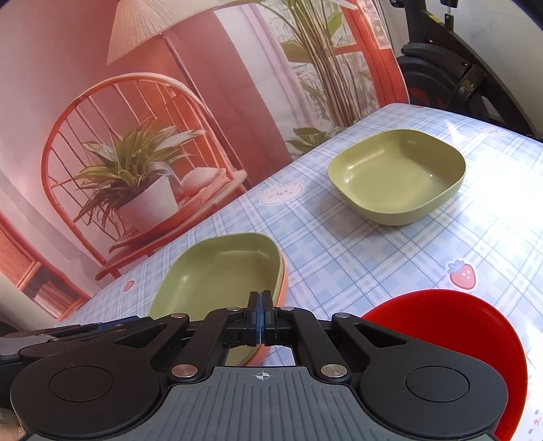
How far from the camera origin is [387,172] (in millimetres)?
279

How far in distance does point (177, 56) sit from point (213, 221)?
33.3 centimetres

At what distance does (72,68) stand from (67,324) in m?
0.532

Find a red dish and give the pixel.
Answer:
(475,339)

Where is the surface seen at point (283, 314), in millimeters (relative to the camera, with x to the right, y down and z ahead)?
(10, 32, 101)

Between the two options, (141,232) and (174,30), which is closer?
(174,30)

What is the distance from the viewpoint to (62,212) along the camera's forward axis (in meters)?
0.454

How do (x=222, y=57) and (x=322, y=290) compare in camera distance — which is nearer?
(x=322, y=290)

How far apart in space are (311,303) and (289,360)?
55 millimetres

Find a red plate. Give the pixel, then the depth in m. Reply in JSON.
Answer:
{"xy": [451, 326], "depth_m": 0.110}

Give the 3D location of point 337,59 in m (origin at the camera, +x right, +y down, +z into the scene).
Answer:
(0.181, -0.412, 0.466)

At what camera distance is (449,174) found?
21.9cm

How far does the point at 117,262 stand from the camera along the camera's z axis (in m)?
0.581

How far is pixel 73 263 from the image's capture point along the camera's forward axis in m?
0.527

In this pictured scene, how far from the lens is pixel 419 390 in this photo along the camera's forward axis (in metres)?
0.043

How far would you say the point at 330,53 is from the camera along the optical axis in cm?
45.5

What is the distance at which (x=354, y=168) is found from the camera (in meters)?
0.298

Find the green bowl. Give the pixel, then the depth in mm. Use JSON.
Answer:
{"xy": [397, 176], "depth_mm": 268}

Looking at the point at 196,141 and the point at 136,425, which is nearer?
the point at 136,425

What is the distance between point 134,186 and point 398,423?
0.562 m
